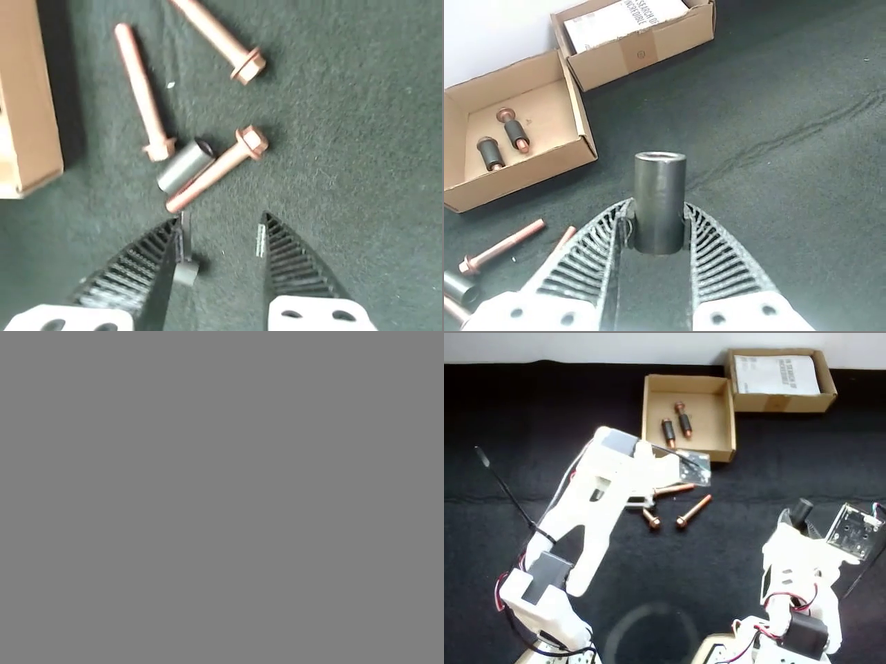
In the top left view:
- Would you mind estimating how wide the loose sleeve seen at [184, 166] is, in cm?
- roughly 1.7 centimeters
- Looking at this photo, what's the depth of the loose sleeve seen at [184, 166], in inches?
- roughly 6.6 inches
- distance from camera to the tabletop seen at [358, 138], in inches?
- roughly 6.6 inches
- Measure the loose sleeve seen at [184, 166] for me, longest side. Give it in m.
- roughly 0.037 meters
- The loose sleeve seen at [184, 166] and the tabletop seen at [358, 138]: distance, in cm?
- roughly 9.4 centimeters
